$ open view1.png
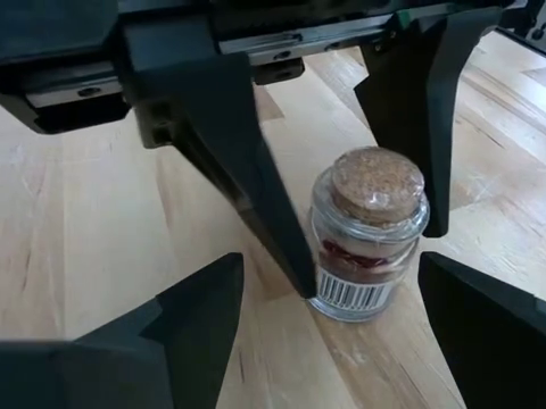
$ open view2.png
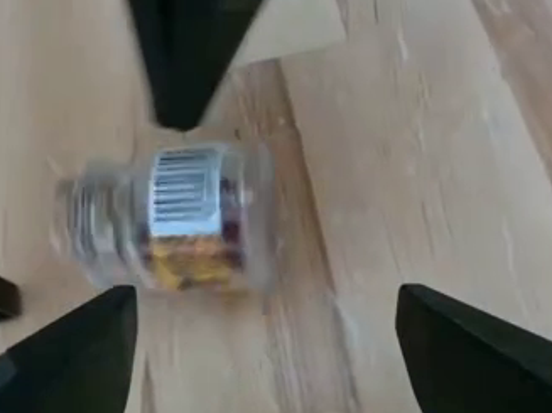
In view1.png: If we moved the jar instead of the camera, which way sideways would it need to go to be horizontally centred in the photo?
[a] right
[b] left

b

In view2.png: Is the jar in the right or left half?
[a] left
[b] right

a

